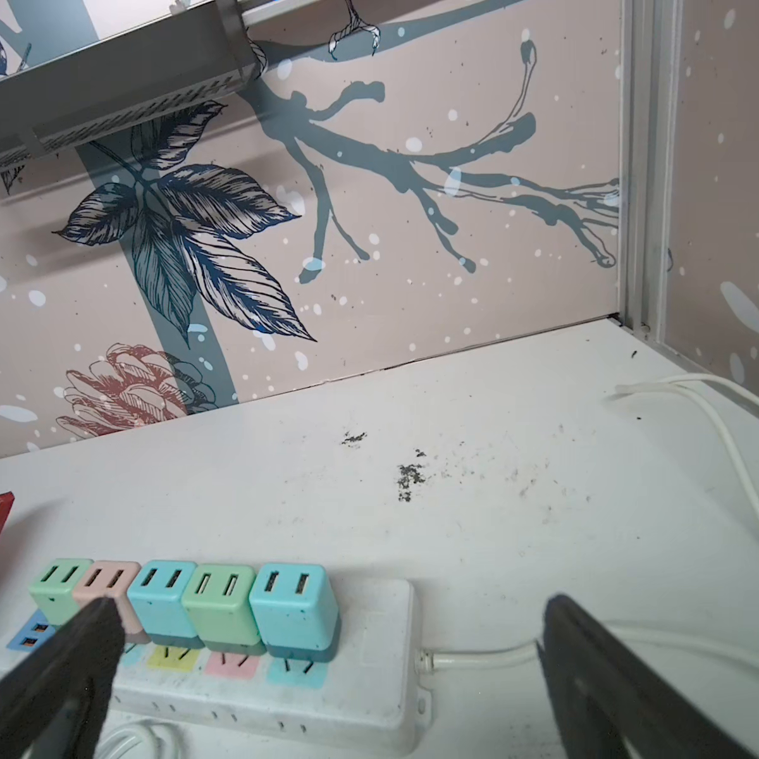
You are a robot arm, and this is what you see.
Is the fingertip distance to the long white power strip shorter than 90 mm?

no

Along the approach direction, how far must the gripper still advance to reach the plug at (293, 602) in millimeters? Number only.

85

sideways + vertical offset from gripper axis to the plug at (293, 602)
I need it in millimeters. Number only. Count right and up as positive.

(-18, -110)

